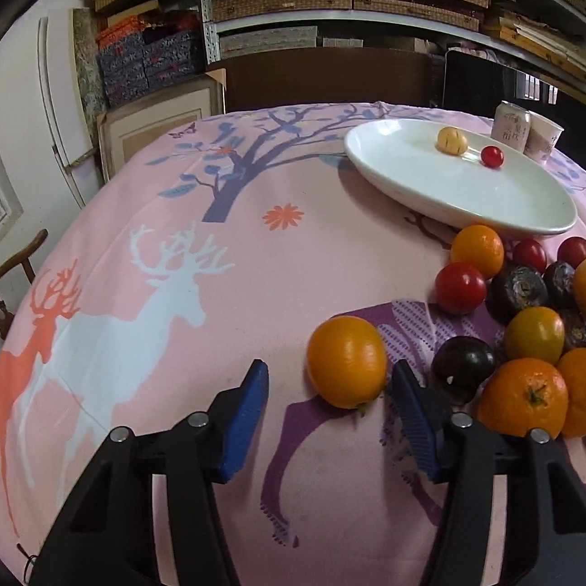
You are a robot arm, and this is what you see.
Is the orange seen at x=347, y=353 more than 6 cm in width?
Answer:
No.
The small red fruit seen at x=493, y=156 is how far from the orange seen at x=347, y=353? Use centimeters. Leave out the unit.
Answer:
32.6
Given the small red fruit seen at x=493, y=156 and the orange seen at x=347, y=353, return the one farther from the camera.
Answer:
small red fruit
